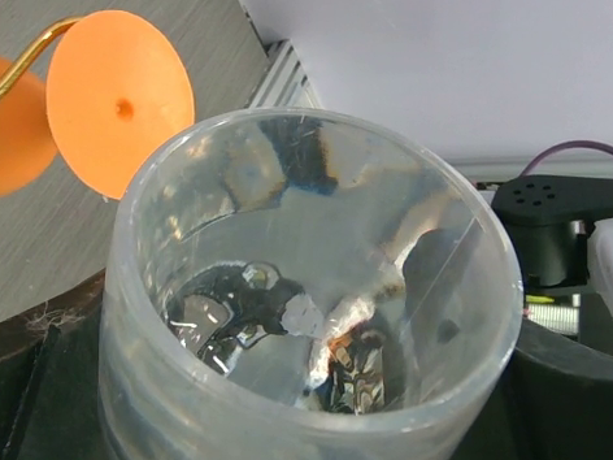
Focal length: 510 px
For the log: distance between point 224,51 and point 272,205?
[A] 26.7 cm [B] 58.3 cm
[B] 58.3 cm
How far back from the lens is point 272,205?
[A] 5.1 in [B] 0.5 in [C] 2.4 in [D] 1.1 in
[A] 5.1 in
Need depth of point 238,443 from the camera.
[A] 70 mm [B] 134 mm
[A] 70 mm
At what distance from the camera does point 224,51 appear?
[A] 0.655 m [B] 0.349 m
[A] 0.655 m
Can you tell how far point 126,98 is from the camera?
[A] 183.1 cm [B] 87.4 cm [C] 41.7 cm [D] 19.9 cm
[D] 19.9 cm
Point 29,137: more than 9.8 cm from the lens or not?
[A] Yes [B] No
[A] Yes
